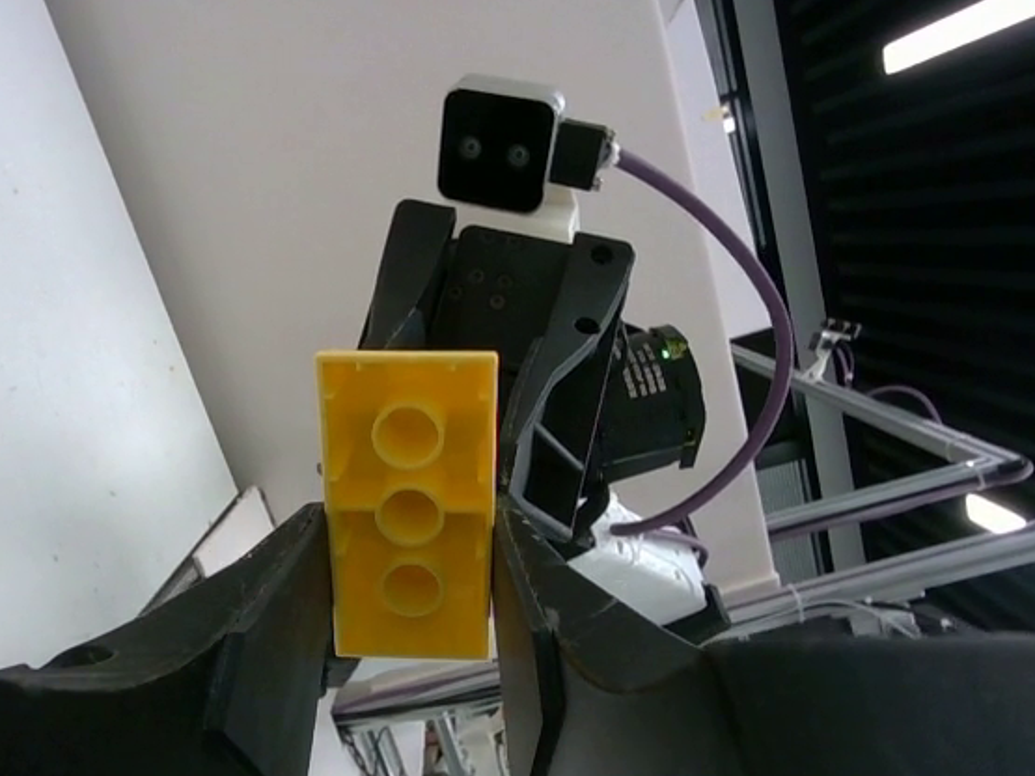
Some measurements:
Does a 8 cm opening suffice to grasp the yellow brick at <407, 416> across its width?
Yes

